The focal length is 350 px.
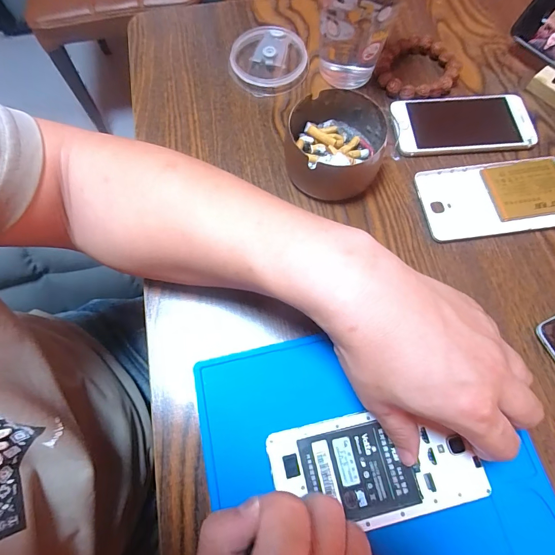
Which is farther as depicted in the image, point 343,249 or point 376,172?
point 376,172

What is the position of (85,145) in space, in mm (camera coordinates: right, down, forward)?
(-132, -91, 244)

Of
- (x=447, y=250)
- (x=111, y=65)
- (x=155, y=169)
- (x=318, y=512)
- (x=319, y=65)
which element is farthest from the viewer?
(x=111, y=65)

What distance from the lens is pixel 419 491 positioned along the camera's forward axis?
23.8cm

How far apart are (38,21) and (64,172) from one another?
0.978 metres

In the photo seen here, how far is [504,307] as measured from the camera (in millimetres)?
289

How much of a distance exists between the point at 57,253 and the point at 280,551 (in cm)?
51.1

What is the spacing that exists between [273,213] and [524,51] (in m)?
0.374

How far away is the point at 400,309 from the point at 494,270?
0.166 metres

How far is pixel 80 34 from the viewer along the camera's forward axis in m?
0.936

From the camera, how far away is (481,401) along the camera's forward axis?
0.189 meters

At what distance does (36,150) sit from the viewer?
0.229 metres

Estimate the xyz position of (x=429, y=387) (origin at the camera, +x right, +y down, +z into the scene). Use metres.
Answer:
(0.081, 0.059, 0.190)

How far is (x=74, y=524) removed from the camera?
0.933 feet

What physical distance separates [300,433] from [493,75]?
16.57 inches

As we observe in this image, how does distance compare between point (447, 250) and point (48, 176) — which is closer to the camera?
point (48, 176)

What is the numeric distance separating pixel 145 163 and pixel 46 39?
1.013 m

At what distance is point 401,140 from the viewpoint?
343 mm

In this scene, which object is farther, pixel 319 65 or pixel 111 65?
pixel 111 65

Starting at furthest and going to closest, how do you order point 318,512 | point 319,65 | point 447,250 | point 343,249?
1. point 319,65
2. point 447,250
3. point 343,249
4. point 318,512

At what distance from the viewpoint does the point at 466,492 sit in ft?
0.781

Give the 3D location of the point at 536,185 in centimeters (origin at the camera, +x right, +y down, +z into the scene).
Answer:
(23.9, -8.5, 32.6)

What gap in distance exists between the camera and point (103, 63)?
1535 millimetres
